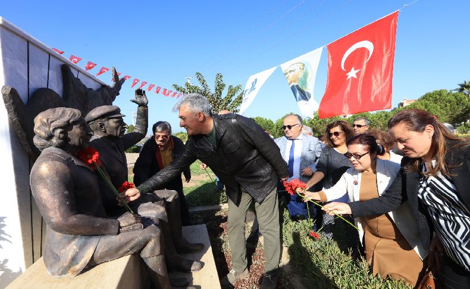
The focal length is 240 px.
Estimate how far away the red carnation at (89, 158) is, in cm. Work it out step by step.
Edge pixels: (80, 151), (100, 165)
True span ≈ 19.0 cm
Span in pixels = √((100 − 80)² + (165 − 151)²) = 24 px
Depth = focal length × true span / span in pixels = 240 × 19.0 / 24 = 190.0 cm
